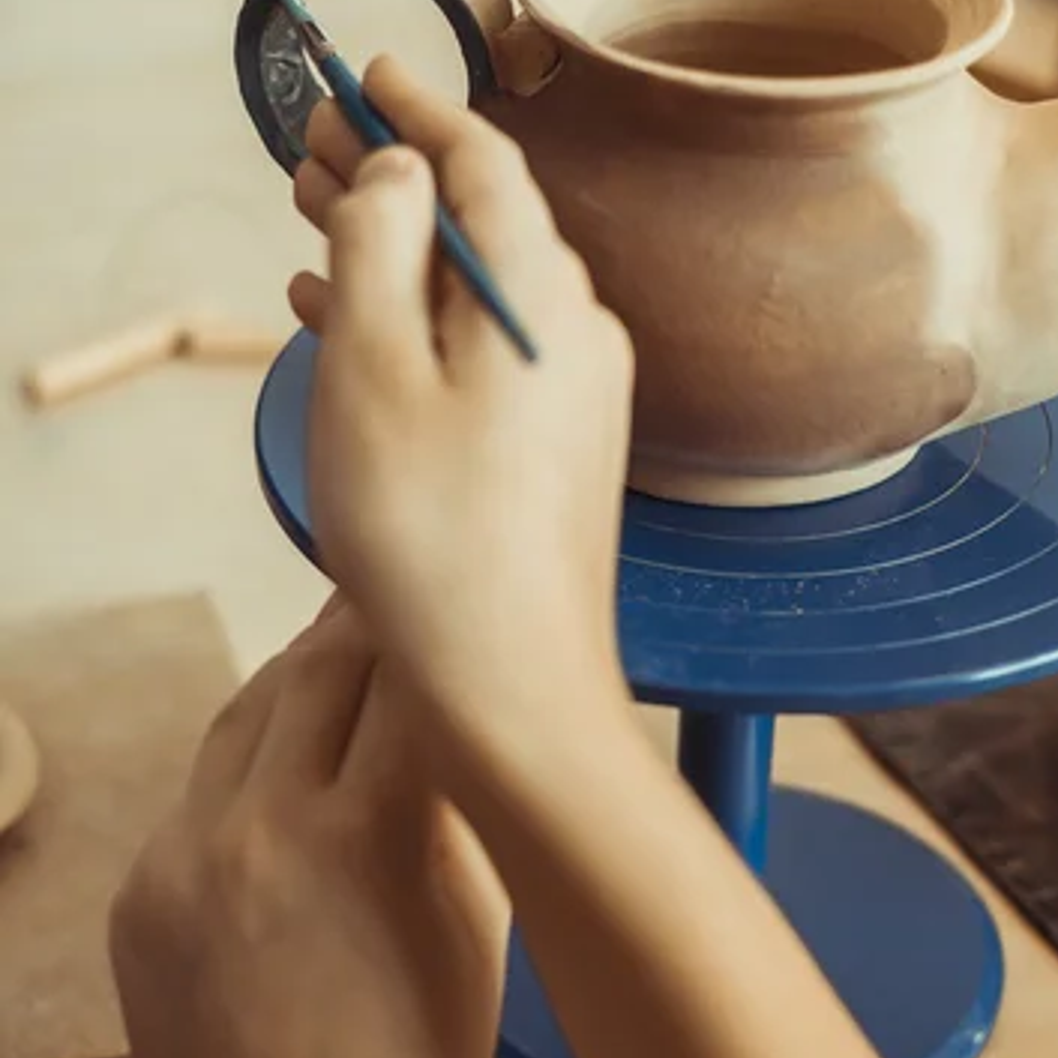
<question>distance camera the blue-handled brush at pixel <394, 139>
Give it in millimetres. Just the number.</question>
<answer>971</answer>
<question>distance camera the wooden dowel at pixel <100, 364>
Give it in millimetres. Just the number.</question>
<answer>1519</answer>
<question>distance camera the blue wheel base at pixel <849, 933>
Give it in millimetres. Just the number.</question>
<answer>1213</answer>
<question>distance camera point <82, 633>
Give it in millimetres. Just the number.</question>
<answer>1362</answer>
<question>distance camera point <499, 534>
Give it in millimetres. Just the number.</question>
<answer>885</answer>
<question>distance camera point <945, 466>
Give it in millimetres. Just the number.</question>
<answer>1106</answer>
